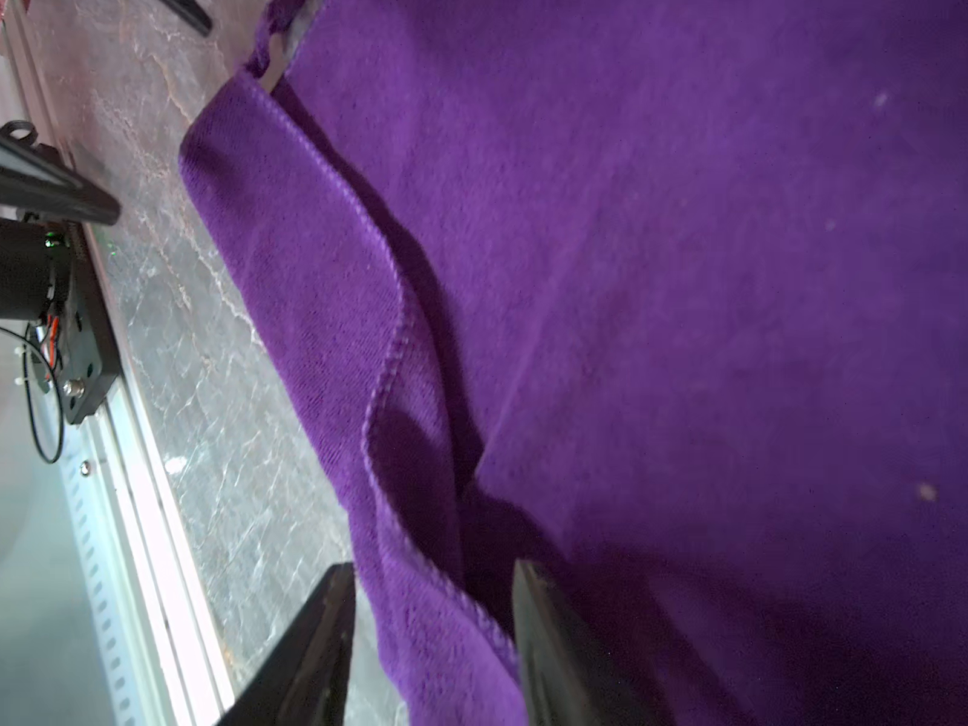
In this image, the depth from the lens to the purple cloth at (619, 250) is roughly 0.10m.
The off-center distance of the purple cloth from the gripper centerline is 0.05m right.
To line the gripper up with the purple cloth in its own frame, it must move 0.07m up.
